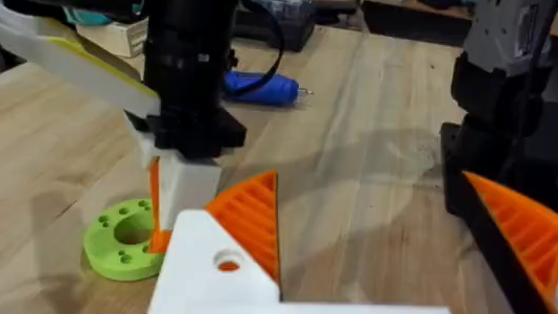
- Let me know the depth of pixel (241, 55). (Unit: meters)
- 0.753 m
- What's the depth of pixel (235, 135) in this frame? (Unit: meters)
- 0.272 m
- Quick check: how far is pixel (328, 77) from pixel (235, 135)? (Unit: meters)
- 0.463 m
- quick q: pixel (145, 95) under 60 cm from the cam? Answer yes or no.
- yes
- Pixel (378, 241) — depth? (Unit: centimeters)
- 38.4 cm
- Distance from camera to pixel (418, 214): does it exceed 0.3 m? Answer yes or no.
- yes
